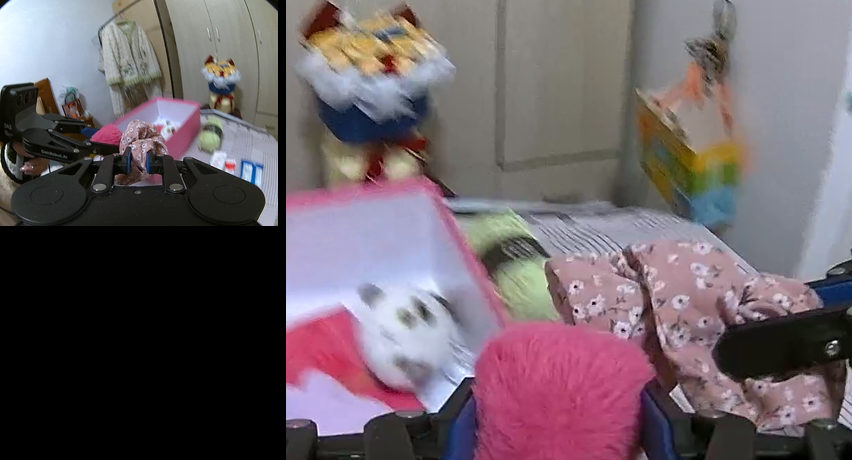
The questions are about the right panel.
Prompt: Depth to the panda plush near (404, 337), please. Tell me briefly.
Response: Depth: 341mm.

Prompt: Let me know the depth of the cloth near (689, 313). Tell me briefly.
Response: I'd say 168mm.

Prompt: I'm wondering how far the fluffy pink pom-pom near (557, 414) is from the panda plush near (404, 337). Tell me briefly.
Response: Looks like 239mm.

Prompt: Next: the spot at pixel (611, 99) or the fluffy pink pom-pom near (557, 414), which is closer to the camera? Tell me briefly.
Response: The fluffy pink pom-pom near (557, 414).

